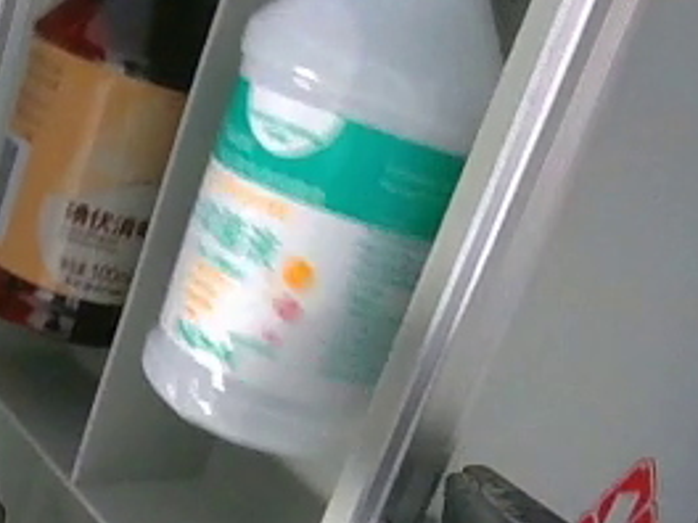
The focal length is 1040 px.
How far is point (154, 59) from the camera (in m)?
0.221
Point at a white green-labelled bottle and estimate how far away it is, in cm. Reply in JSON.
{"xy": [374, 59], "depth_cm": 15.5}
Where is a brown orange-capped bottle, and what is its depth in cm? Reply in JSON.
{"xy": [115, 51], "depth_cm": 22.1}
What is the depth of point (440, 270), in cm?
13.5
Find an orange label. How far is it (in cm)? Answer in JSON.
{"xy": [91, 138], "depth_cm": 22.7}
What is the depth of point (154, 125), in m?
0.225
